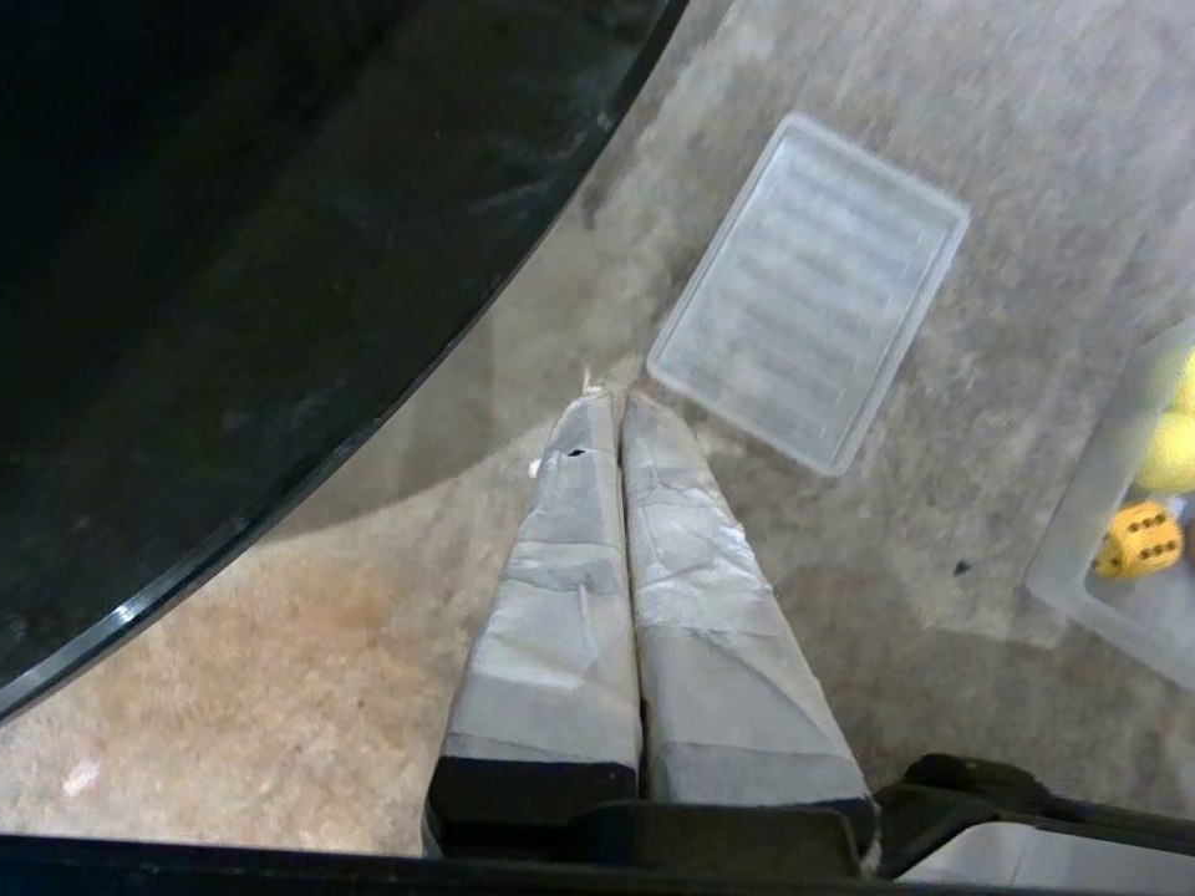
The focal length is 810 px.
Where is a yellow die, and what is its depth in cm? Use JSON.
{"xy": [1143, 543], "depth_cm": 60.9}
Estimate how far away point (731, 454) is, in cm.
65.6
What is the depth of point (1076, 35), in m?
0.749
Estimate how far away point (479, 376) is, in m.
0.653
